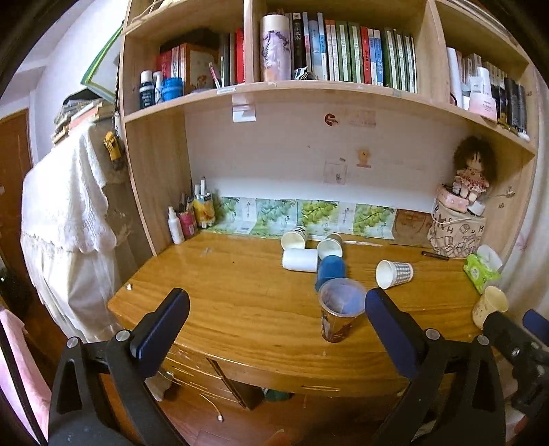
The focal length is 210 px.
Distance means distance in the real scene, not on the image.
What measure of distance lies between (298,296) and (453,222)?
0.554 metres

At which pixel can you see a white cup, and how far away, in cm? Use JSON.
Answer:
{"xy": [300, 260], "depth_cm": 53.8}

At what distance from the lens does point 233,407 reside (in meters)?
0.740

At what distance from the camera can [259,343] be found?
14.70 inches

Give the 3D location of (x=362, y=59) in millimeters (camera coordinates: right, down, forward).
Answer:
(215, -420, 360)

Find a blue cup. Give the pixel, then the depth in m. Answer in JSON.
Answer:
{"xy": [331, 269], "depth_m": 0.482}

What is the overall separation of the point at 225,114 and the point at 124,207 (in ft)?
1.537

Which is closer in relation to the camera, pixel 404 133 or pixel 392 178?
pixel 404 133

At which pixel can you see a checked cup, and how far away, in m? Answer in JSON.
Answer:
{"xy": [395, 273], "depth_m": 0.445}

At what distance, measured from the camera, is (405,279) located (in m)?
0.462

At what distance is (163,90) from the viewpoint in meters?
0.440

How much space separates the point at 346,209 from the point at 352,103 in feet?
1.216

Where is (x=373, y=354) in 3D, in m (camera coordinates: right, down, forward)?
(0.191, 0.245, 0.326)

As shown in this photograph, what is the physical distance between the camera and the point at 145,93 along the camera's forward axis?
42.8 centimetres

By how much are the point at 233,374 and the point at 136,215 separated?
563mm

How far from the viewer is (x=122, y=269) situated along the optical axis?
0.579 metres

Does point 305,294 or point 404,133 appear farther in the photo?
point 404,133

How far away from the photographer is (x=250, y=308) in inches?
18.04

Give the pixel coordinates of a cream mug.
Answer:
[489,305]

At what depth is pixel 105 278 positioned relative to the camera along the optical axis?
0.507 m

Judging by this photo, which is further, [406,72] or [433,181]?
[433,181]

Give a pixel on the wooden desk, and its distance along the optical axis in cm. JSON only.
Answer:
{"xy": [240, 309], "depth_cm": 45.5}
